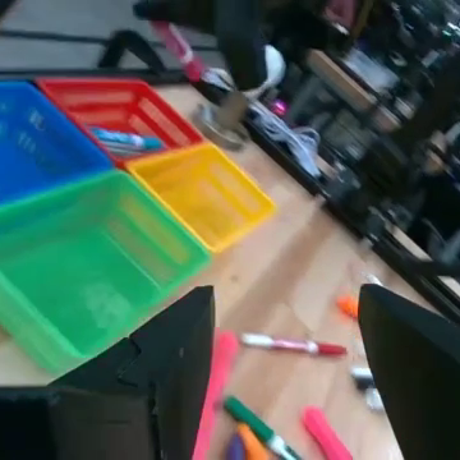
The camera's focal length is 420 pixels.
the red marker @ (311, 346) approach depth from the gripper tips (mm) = 264
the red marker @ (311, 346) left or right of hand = right
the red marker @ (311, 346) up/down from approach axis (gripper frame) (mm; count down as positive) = 199
